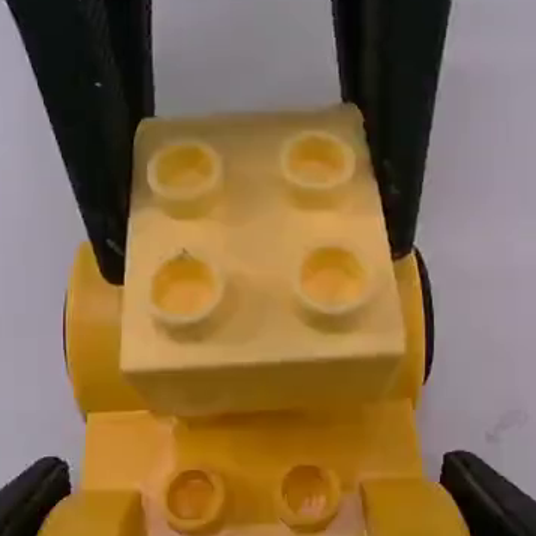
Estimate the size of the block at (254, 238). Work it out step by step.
Physical size ≈ 4.0 cm
Edge pixels: (246, 115), (266, 409)
Apparent size = sqrt((266 - 246)^2 + (409 - 115)^2) = 295 px
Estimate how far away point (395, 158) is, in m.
0.07
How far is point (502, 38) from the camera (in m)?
0.17
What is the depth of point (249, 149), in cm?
7.9
